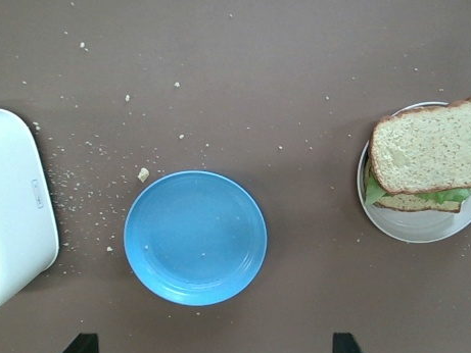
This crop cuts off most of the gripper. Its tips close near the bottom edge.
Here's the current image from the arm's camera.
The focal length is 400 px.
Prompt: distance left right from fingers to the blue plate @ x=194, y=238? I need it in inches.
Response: About 2.3 in left, I think.

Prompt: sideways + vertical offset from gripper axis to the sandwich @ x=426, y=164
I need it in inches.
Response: Shift 9.6 in right and 2.6 in up.

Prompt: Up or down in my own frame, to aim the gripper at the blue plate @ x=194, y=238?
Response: Move the gripper down.

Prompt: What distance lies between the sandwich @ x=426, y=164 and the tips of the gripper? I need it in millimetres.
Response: I estimate 427 mm.

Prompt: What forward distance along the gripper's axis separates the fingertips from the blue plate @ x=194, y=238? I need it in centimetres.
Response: That'd be 40.1 cm.

